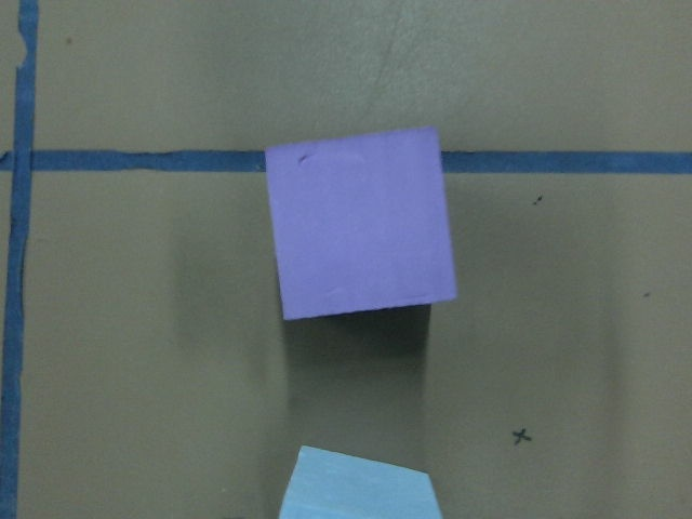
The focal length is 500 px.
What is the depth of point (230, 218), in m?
0.245
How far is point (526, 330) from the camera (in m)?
0.242
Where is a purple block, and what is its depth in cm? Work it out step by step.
Location: (359, 205)
Edge pixels: (350, 138), (370, 310)
Apparent size = sqrt((370 - 350)^2 + (310 - 138)^2) = 173 px
True size ≈ 6.4 cm
Depth = focal length * true size / apparent size = 500 * 6.4 / 173 = 18.5 cm
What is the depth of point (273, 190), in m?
0.185
